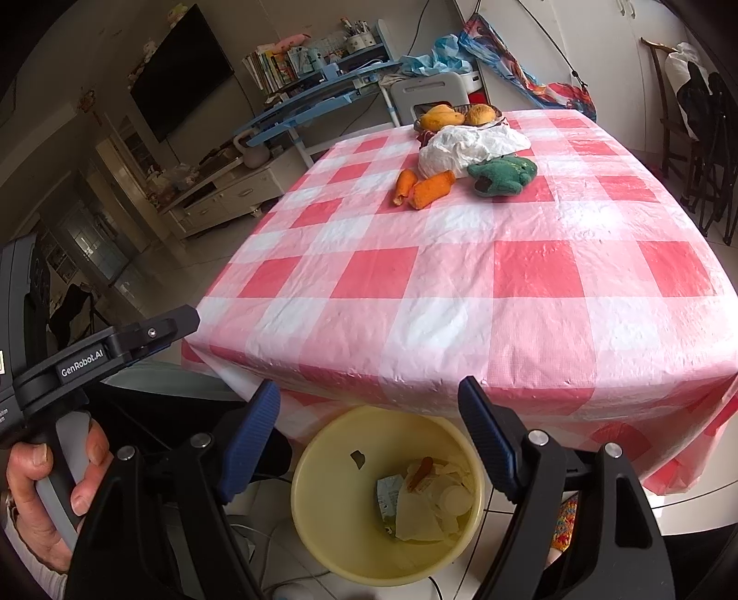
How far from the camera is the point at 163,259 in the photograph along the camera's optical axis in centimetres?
230.2

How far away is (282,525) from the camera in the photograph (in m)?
0.461

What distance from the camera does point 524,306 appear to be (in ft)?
0.454

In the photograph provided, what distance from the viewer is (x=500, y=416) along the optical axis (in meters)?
0.084

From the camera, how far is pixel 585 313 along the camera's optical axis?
11.8 cm

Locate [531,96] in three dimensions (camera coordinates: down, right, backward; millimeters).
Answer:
(-837, 638, -734)

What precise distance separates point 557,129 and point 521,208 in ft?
0.782

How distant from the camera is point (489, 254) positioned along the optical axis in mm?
174

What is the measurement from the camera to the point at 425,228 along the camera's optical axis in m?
0.221

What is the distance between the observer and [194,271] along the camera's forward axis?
1.628 meters

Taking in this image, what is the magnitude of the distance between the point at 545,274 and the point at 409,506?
42.2 centimetres

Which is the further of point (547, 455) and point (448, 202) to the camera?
point (448, 202)

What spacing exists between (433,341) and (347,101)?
1023mm

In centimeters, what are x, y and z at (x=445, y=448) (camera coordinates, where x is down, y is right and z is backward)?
(20.6, 11.4, -37.7)

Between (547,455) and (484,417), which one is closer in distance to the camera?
(547,455)

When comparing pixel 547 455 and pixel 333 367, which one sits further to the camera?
pixel 333 367

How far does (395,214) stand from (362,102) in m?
1.419

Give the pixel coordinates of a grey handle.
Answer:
(69,466)
